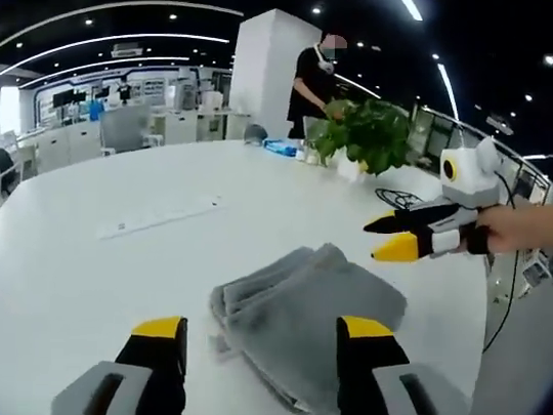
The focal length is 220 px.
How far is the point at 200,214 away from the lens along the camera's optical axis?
406 mm

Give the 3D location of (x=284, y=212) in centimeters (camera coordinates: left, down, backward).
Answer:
(-1.6, 1.1, -46.4)

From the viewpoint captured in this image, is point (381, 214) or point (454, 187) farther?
point (381, 214)

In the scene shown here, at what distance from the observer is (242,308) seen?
196mm

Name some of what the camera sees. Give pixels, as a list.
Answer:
- table (43, 279)

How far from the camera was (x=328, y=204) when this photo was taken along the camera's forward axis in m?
0.54

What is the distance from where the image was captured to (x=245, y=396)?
0.468ft

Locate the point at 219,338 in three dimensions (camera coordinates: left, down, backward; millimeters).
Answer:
(60, 138, -195)

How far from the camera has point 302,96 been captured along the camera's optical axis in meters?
1.52

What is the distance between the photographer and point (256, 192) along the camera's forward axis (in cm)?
53.8

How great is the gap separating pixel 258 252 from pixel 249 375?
196 mm

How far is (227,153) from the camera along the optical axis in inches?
32.64

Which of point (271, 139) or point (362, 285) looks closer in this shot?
point (362, 285)

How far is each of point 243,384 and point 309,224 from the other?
1.073 feet

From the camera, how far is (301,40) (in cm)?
277.1

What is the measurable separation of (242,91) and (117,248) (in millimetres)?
3631

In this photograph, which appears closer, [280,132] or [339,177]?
[339,177]

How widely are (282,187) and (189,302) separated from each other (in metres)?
0.42
